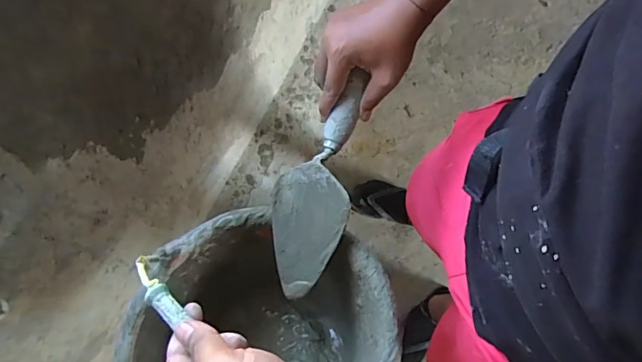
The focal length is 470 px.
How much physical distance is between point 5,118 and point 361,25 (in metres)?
0.39

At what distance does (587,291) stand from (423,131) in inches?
45.82

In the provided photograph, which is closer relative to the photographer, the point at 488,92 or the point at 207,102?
the point at 207,102

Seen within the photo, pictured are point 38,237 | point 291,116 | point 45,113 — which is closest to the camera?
point 45,113

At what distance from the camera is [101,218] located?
762mm

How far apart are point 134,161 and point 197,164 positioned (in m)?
0.28

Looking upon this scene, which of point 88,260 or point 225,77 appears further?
point 225,77

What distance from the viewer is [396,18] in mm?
451

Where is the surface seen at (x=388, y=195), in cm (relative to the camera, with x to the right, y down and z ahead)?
(18.9, 4.2, 131.0)

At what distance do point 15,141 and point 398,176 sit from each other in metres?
1.02

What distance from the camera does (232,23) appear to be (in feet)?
2.96

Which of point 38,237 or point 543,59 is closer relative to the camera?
point 38,237

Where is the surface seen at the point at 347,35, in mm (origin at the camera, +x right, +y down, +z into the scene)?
(26, -145, 463)

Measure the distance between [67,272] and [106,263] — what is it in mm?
112

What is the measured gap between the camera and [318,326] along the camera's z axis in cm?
65.4

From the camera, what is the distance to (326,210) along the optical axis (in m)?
0.50

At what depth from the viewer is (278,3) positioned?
1075mm

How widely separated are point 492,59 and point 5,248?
1351 mm

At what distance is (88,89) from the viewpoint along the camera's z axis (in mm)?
610

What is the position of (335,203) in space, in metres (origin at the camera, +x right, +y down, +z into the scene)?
(0.015, 0.024, 0.499)

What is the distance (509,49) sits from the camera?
145.5 cm

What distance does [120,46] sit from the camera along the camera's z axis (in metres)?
0.63

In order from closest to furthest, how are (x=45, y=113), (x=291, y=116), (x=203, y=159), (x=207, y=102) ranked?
1. (x=45, y=113)
2. (x=207, y=102)
3. (x=203, y=159)
4. (x=291, y=116)
